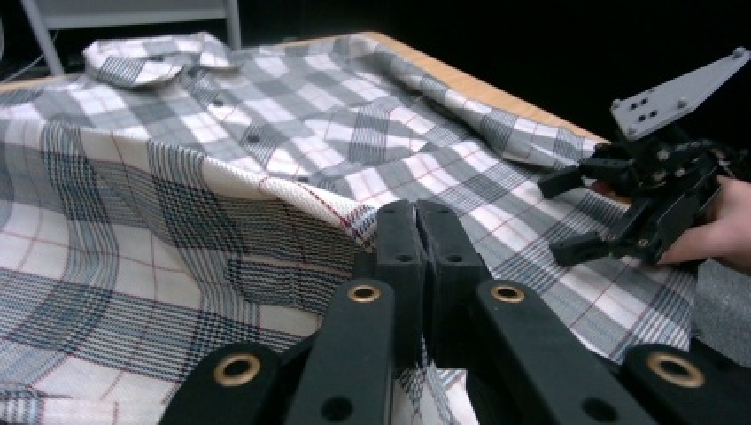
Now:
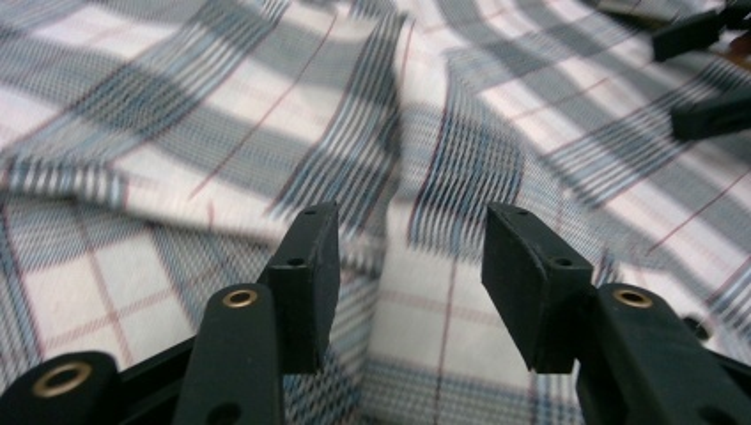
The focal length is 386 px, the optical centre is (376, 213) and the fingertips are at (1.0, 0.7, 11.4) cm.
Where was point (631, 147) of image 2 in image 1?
[526, 275]
